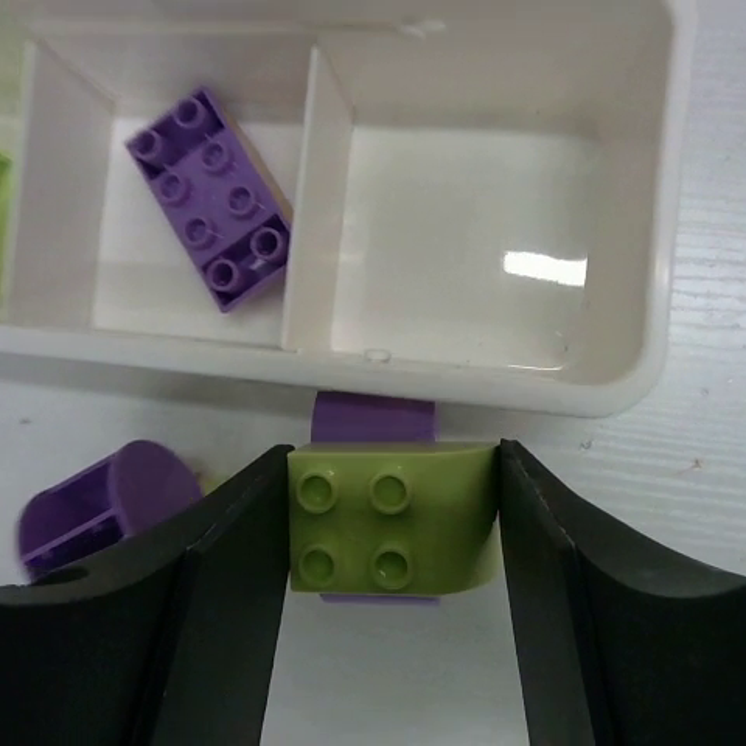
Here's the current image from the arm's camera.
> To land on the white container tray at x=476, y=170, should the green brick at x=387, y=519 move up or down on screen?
up
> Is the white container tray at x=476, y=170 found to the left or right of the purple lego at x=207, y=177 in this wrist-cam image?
right
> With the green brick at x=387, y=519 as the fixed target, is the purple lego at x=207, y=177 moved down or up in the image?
down
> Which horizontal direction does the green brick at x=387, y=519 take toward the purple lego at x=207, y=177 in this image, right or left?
left
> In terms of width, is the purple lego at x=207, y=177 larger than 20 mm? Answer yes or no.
yes
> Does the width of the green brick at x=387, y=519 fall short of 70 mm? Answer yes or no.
yes
